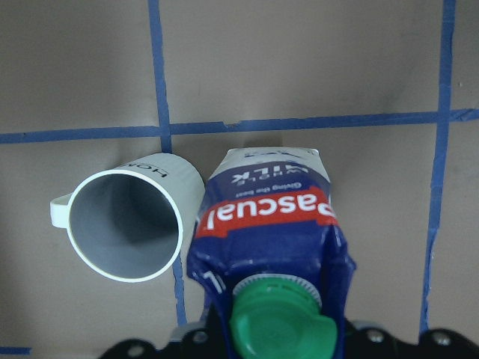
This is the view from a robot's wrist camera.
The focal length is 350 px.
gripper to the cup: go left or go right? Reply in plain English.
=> The cup? left.
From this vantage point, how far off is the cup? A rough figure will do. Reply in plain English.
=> The depth is 32 cm.
